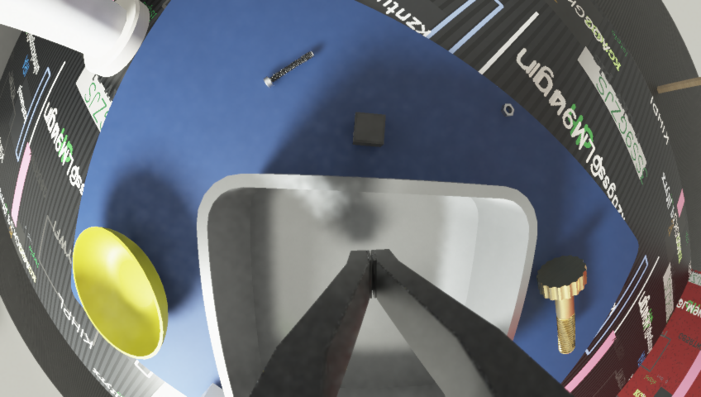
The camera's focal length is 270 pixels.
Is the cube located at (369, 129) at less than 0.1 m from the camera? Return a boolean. false
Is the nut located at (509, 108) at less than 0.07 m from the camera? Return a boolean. false
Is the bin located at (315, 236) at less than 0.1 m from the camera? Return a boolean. false
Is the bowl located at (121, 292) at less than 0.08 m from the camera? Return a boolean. false
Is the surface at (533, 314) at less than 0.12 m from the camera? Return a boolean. false
